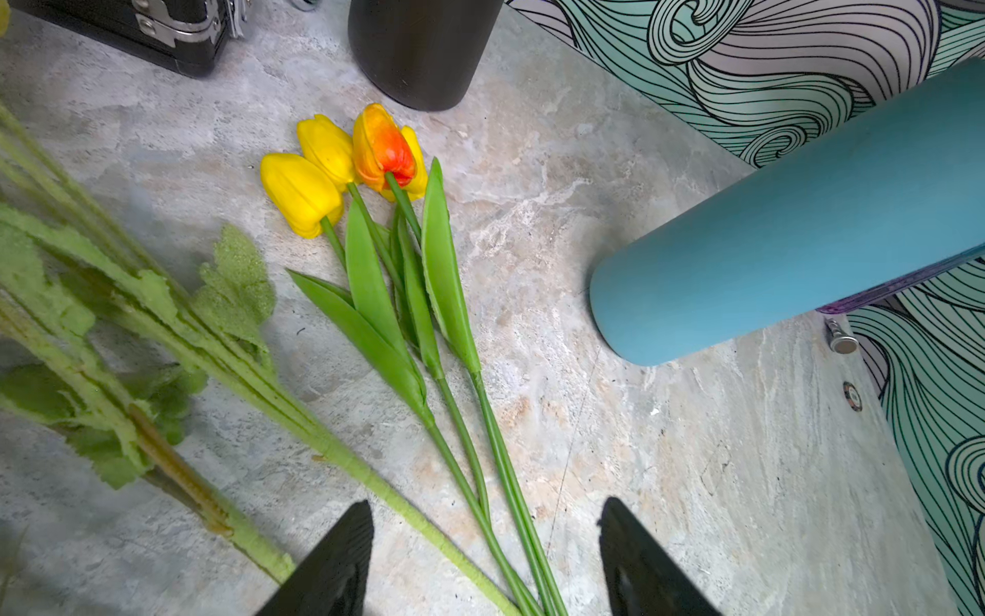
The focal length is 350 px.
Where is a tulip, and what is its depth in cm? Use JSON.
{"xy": [326, 142], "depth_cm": 20.7}
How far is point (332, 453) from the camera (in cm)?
17.4
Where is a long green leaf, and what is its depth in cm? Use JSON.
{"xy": [395, 368], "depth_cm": 19.7}
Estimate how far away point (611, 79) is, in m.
0.469
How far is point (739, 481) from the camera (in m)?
0.331
